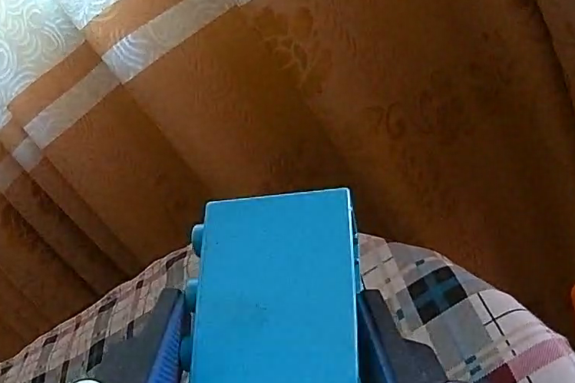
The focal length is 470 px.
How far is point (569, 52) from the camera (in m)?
0.275
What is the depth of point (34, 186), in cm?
59.6
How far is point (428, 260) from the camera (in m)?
0.204
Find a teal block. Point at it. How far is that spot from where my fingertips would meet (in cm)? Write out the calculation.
Where the fingertips would meet: pixel (270, 311), depth ≈ 12.9 cm
Teal block: pixel (276, 360), depth ≈ 9.7 cm
Ahead = object depth - fingertip depth = 9.7 - 12.9 = -3.2 cm
Right of the fingertips ≈ 0.1 cm
Down from the fingertips ≈ 0.2 cm
Straight-line distance = √(ahead² + right² + down²) = √((-3.2)² + 0.1² + 0.2²) = 3.2 cm
